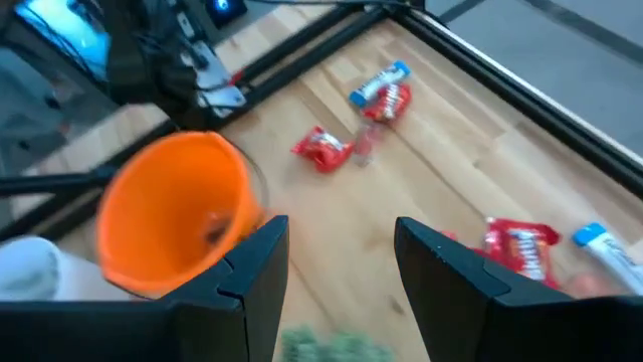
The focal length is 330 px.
Question: What's the depth of point [367, 106] in this frame?
Answer: 468 mm.

Question: What is the distance between the camera and point [138, 38]?
Answer: 395 mm.

Question: What distance separates point [607, 196] from the camera?
Answer: 350 mm.

Question: Tell me the distance from the viewpoint to point [638, 86].
Answer: 1264 mm.

